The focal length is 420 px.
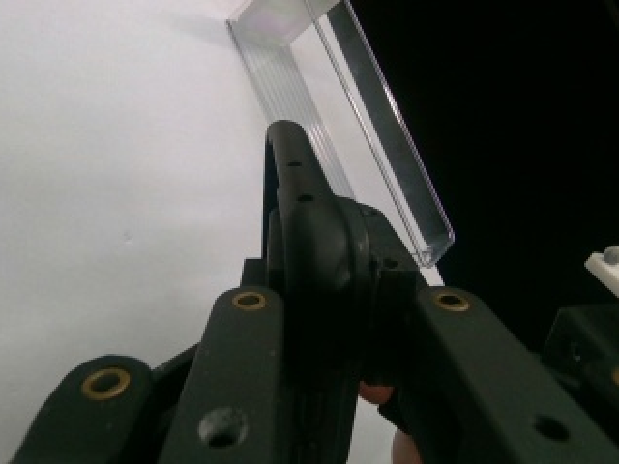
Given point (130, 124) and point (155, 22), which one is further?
point (155, 22)

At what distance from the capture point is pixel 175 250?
0.22 m

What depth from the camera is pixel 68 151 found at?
192 mm

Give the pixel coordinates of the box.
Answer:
[354,116]

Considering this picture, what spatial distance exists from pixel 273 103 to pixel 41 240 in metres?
0.23

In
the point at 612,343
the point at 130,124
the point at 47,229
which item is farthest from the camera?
the point at 130,124

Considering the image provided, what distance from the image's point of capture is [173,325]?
204mm

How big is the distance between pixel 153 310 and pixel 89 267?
3.6cm

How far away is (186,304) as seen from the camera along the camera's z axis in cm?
21.5

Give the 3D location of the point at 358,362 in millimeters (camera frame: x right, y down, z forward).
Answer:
(10, 27, 86)

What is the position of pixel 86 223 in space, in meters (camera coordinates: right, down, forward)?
(-0.103, -0.004, 0.186)

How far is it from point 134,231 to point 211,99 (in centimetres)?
12.8

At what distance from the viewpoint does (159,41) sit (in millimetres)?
270

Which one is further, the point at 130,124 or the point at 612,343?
the point at 130,124

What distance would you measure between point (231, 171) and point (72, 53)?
0.375 ft

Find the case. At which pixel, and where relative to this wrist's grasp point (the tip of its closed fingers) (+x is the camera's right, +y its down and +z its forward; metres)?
(310,219), offset (-0.002, -0.009, -0.027)

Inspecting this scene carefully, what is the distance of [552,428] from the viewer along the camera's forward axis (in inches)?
2.02

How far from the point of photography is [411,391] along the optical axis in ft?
0.26

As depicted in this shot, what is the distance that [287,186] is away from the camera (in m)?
0.10
